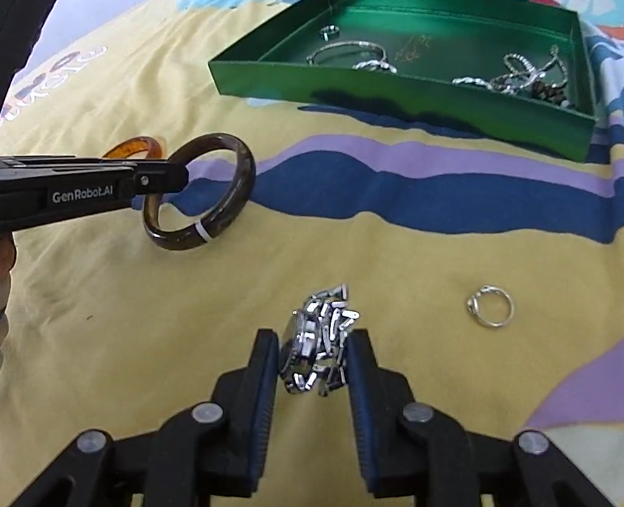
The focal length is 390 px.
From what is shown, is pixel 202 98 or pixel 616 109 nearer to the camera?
pixel 616 109

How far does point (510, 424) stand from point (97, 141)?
39.7 centimetres

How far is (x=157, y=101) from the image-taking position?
34.9 cm

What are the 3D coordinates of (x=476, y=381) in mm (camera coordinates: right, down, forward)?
(64, 51, 137)

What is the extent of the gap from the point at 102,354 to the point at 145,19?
2.506ft

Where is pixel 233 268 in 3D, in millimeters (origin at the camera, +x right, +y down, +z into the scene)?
(-41, 8, 199)

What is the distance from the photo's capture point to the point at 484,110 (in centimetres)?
20.8

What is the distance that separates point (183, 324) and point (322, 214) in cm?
9.3

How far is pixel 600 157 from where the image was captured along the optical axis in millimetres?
184

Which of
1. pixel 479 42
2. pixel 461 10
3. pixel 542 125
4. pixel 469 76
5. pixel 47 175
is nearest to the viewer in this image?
pixel 47 175

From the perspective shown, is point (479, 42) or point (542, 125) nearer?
point (542, 125)

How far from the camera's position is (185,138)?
11.40 inches

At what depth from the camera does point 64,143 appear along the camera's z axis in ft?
1.14

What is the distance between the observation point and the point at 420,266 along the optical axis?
17.9cm

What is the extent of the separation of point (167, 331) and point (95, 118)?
0.31 metres

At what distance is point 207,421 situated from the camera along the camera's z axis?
0.07 meters

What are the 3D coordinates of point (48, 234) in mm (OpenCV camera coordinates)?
(-216, -13, 263)

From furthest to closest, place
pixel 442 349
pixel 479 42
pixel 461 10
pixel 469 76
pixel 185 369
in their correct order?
pixel 461 10, pixel 479 42, pixel 469 76, pixel 185 369, pixel 442 349

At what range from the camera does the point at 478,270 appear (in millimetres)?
169

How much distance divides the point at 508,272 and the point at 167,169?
0.19 m

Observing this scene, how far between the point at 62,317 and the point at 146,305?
70 millimetres

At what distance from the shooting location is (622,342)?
0.397 ft

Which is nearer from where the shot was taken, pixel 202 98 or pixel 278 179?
pixel 278 179
